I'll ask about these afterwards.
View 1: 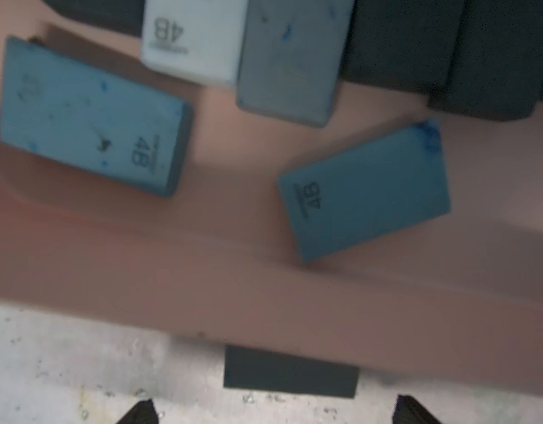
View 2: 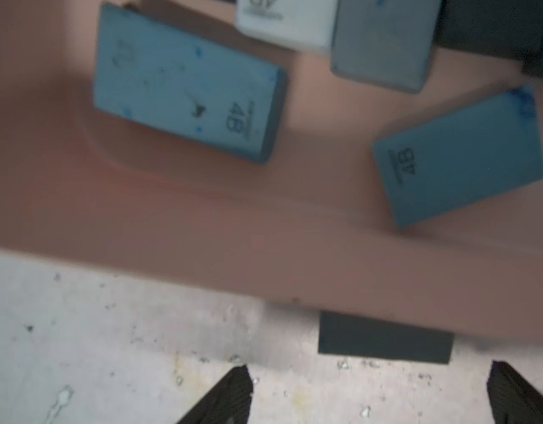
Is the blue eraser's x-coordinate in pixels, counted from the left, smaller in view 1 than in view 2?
Yes.
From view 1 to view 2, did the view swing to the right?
No.
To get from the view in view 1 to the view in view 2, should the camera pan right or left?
Left.
